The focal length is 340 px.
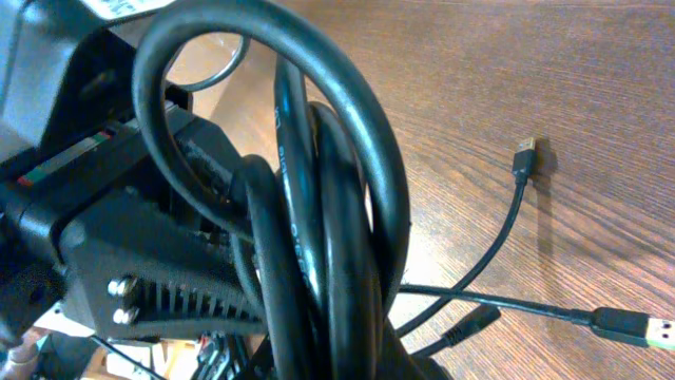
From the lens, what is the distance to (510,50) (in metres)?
0.306

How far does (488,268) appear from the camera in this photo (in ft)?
0.842

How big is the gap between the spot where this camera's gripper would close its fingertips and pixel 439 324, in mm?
208

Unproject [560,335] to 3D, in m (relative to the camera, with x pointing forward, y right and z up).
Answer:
(0.211, 0.141, -0.091)

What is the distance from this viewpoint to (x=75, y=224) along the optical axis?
92 millimetres

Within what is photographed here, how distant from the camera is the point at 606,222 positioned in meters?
0.213

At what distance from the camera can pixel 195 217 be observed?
14.4cm

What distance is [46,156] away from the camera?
4.02 inches

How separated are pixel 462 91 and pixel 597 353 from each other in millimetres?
234

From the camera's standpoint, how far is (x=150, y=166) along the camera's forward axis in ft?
0.396

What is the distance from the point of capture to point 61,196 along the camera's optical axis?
0.095m

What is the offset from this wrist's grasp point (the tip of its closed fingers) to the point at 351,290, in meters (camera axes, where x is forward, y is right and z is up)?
(-0.036, 0.003, 0.017)

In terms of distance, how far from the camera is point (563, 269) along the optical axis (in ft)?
0.726

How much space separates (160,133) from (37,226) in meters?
0.045

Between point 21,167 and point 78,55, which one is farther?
point 21,167

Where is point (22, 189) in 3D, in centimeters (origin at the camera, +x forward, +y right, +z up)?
(9.3, -8.6, 0.0)

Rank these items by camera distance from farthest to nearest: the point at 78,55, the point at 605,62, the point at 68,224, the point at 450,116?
the point at 450,116, the point at 605,62, the point at 68,224, the point at 78,55

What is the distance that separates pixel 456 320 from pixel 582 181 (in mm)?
134

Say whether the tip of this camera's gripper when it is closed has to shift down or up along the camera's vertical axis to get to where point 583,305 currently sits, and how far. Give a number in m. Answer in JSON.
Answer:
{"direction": "down", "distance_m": 0.037}

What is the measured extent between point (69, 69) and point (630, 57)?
0.313 metres

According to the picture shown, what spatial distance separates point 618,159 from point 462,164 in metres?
0.110

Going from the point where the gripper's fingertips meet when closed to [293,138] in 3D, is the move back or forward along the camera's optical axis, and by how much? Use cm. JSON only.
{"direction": "back", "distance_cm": 2.6}

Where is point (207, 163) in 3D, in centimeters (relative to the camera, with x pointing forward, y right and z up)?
(13.1, -4.9, 1.0)

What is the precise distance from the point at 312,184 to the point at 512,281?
228 millimetres

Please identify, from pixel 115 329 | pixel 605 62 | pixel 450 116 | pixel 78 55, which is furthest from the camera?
pixel 450 116

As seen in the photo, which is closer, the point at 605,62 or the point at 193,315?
the point at 193,315

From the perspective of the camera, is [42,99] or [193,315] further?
[193,315]
